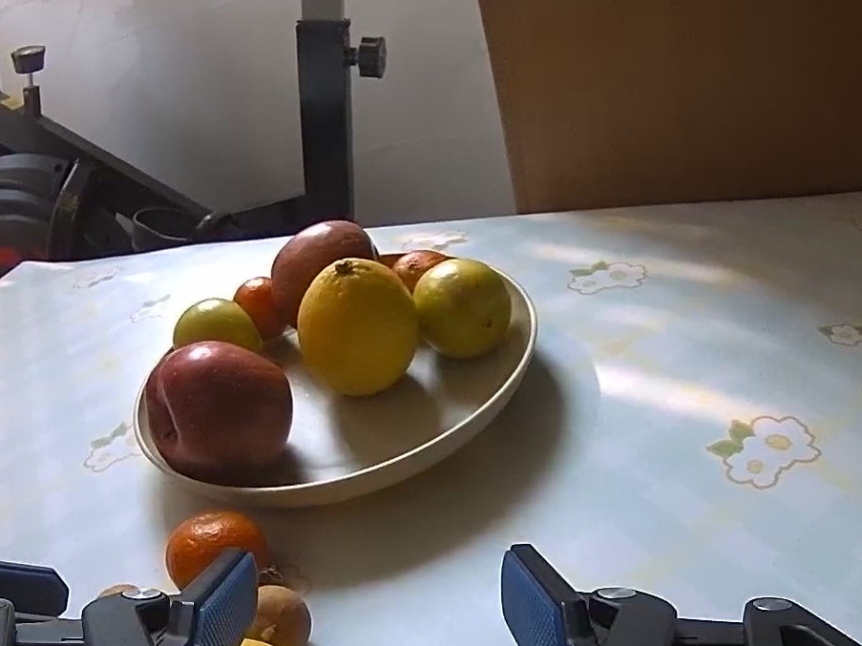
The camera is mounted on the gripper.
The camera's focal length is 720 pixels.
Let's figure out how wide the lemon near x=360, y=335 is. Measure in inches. Side to side, the width of the lemon near x=360, y=335 is about 2.1 in.
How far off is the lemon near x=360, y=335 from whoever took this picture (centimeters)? In camera coordinates, the lemon near x=360, y=335 has a depth of 30.2 cm.
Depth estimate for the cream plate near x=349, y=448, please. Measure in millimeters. Looking through the camera, the cream plate near x=349, y=448 is about 308 mm away.
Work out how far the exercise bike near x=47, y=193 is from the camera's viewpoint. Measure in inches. In this image, the depth of the exercise bike near x=47, y=193 is roughly 38.8 in.
